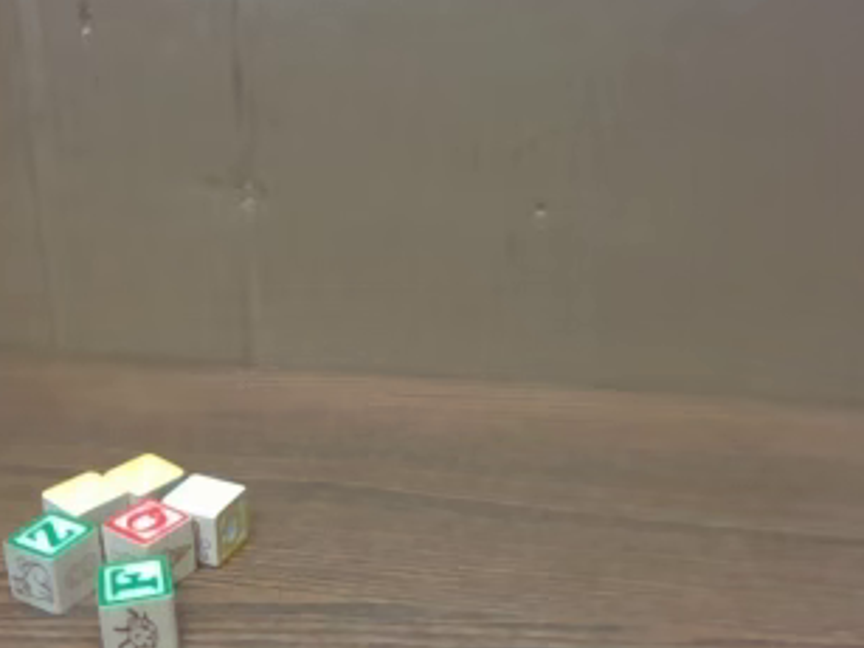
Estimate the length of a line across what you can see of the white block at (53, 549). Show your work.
Physical size ≈ 4.4 cm
Endpoints: (53, 514), (53, 612)
Apparent size = 612 - 514 = 98 px
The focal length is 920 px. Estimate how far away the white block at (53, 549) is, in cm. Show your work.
Distance = focal length × physical size / apparent size = 920 × 4.4 / 98 = 41.3 cm
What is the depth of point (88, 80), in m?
0.589
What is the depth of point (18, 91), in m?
0.599
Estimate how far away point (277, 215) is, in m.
0.605
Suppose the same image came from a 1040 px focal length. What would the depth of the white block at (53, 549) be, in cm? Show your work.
Distance = focal length × physical size / apparent size = 1040 × 4.4 / 98 = 46.7 cm
